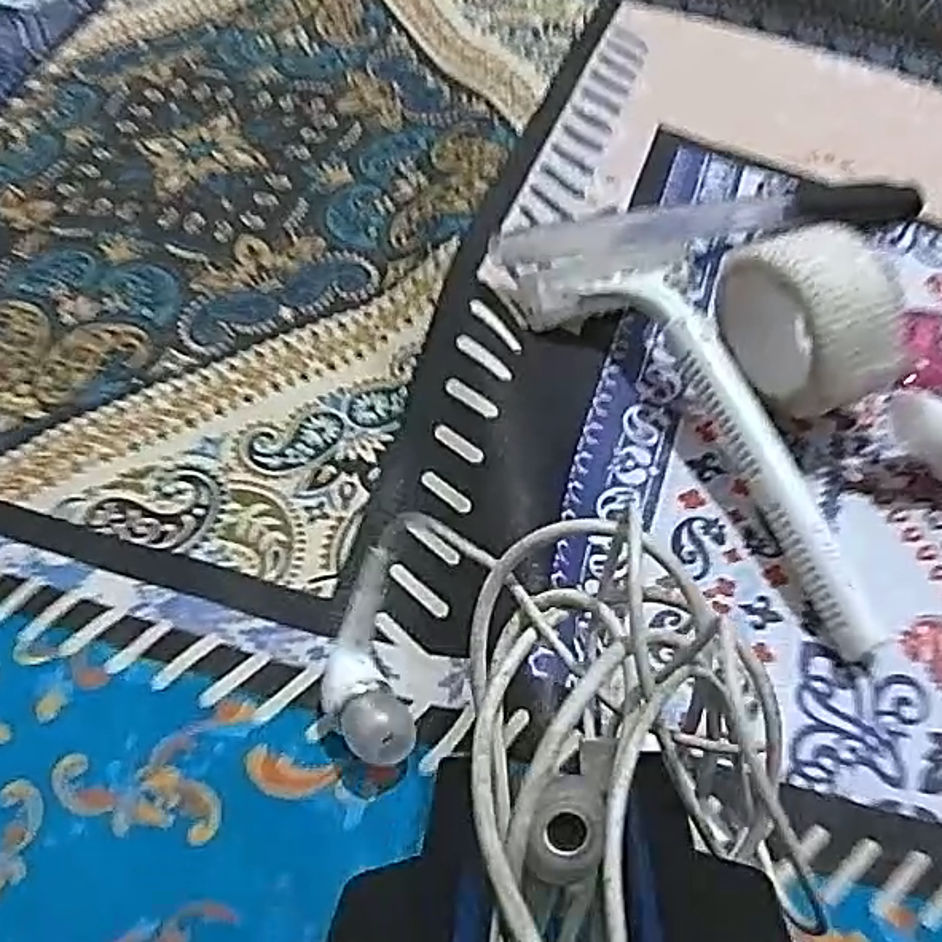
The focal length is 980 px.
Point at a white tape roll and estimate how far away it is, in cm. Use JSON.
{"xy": [816, 313], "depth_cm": 18.0}
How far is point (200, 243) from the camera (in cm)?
21.4
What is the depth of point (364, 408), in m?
0.193
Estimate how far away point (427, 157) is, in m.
0.237
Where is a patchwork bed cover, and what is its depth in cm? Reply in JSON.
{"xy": [115, 839], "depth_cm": 14.4}
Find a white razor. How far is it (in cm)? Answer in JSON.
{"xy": [729, 384], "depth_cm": 18.4}
